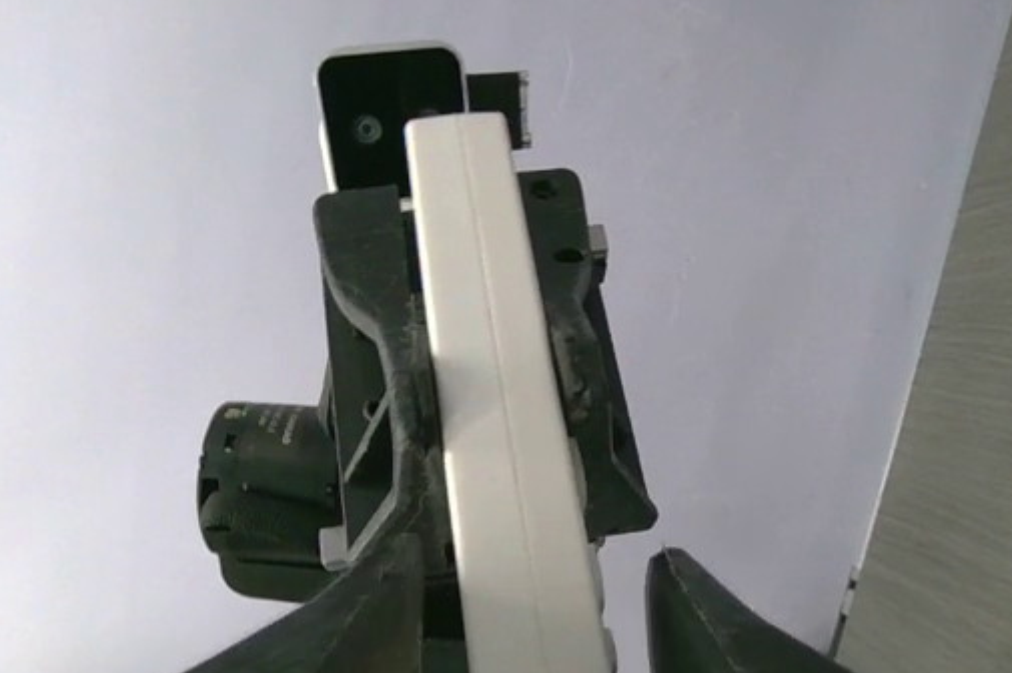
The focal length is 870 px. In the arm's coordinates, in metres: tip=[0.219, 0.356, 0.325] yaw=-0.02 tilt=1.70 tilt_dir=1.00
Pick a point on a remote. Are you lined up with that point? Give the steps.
Remote: at (508, 507)
Spot straight below the gripper: right of the image
Error right in the image ~ 0.016 m (measured parallel to the ground, though from here the point appears left of the landing spot)
Error up in the image ~ -0.020 m
Image right, in the arm's axes = (cos(yaw), sin(yaw)) = (cos(-0.02), sin(-0.02)) = (1.000, -0.020)
Image up, in the arm's axes = (-sin(yaw), cos(yaw)) = (0.020, 1.000)
Move = error right * image right + error up * image up = 0.016 * (1.000, -0.020) + (-0.020) * (0.020, 1.000) = (0.016, -0.020) m
Goal = tip + move = (0.219, 0.356) + (0.016, -0.020) = (0.235, 0.336) m
Length of the move = sqrt(0.016**2 + (-0.020)**2) = 0.026 m
Lined up (within 0.02 m)? 0.026 >= 0.02, so no
